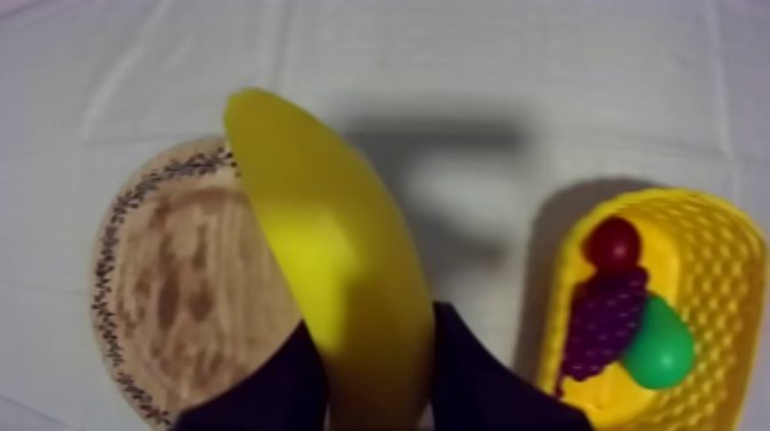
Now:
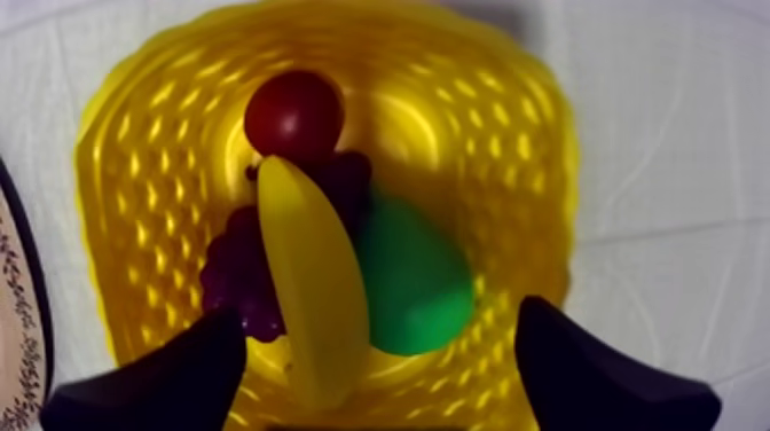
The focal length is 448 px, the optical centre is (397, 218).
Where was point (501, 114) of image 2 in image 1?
[725, 251]
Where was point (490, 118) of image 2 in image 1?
[717, 253]
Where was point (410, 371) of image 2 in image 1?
[640, 411]
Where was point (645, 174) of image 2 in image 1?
out of view
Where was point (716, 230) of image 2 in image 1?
out of view
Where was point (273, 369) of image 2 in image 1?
hidden
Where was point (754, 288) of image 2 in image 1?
out of view
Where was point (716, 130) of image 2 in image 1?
out of view
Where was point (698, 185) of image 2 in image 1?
out of view
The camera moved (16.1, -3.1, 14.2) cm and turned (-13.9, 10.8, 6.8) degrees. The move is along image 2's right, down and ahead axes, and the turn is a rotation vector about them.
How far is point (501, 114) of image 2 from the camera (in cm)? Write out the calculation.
In image 1: (725, 251)
Lens distortion: too large to triangulate
Depth by eye ≈ 18.9 cm
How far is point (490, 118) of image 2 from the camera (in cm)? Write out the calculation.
In image 1: (717, 253)
Lens distortion: too large to triangulate
Depth by eye ≈ 19.8 cm
